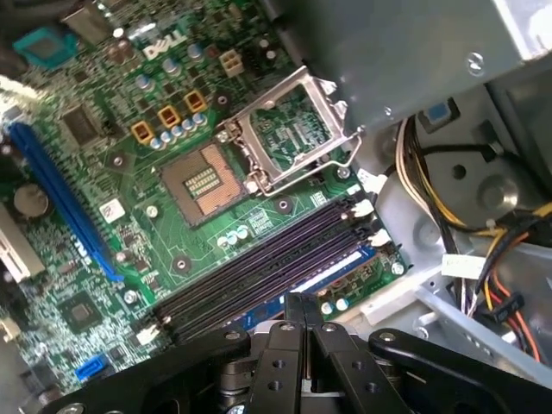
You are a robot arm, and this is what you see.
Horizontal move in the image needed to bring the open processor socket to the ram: right.
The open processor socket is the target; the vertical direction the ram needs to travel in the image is up.
